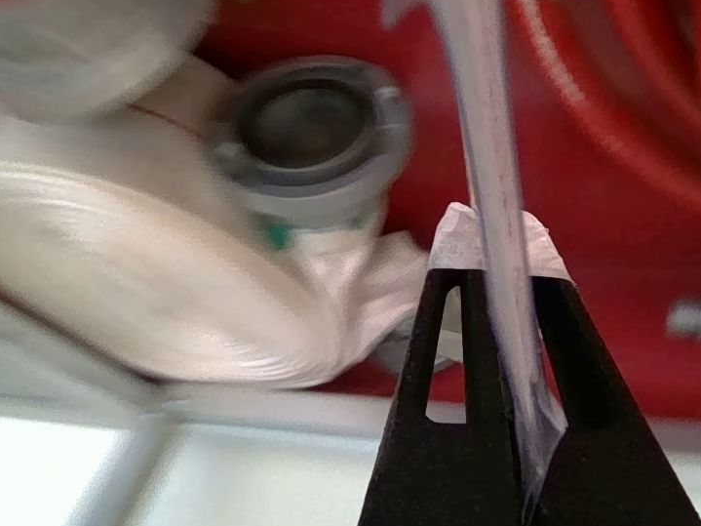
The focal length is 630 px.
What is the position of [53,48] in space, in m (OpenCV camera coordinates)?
(-0.107, -0.079, 0.246)

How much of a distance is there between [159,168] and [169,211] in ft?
0.072

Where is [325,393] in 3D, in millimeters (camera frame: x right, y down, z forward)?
(-19, 101, 509)

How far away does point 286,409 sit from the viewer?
0.500 m

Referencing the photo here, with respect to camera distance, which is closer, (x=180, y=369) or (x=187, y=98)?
(x=187, y=98)

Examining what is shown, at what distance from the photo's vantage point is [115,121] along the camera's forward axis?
33.4 centimetres

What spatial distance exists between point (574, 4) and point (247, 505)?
0.408 m

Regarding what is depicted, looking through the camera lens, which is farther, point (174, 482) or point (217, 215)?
point (174, 482)

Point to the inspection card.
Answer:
(485, 76)

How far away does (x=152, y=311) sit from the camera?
0.440 metres

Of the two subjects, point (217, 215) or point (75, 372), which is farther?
point (75, 372)

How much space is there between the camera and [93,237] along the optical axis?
0.355 metres

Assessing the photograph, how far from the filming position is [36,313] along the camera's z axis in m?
0.445

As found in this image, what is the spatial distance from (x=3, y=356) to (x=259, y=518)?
7.97 inches

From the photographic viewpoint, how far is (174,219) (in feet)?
1.100

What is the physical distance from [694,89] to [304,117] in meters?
0.194

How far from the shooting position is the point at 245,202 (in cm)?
33.1

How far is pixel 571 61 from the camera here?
9.64 inches
